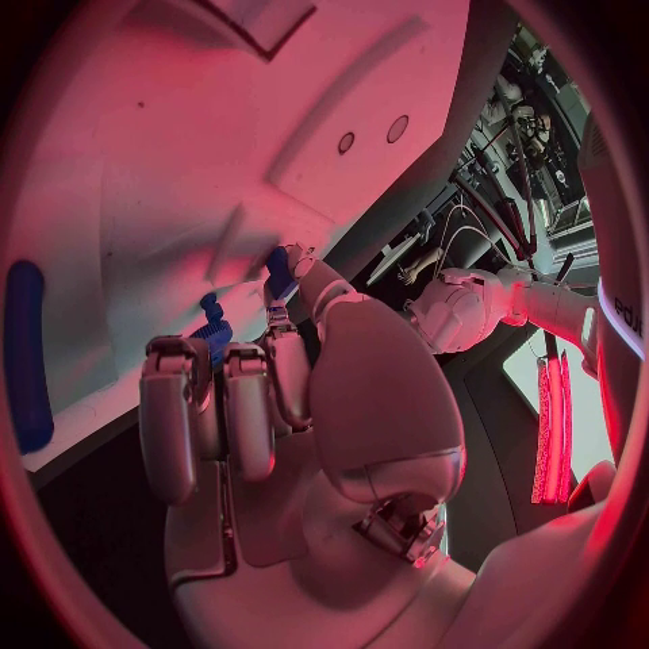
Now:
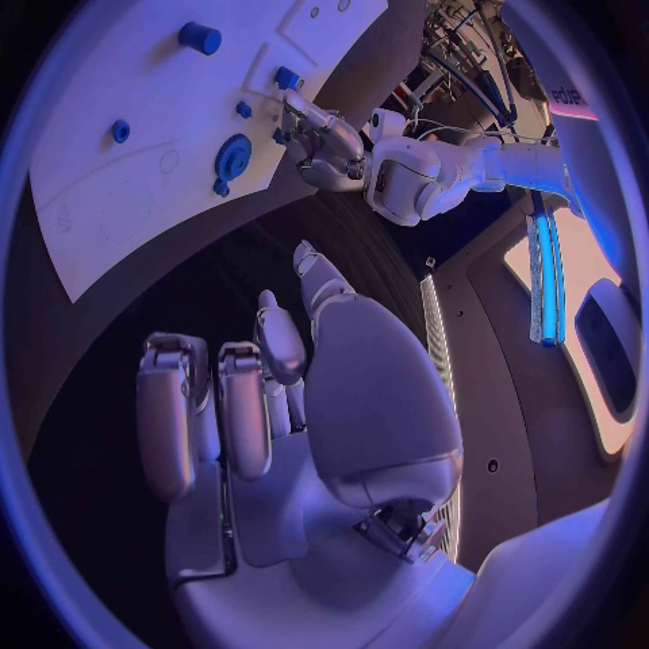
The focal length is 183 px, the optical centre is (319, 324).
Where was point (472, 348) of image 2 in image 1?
[467, 463]
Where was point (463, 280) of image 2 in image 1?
[460, 388]
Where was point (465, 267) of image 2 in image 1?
[463, 374]
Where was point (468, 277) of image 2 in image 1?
[466, 386]
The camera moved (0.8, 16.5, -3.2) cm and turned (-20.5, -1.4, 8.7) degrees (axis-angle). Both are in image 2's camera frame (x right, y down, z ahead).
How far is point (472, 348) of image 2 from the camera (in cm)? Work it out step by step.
In image 1: (467, 463)
Lens distortion: too large to triangulate
Depth: about 144.1 cm
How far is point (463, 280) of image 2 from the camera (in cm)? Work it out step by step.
In image 1: (460, 388)
Lens distortion: too large to triangulate
Depth: about 205.4 cm
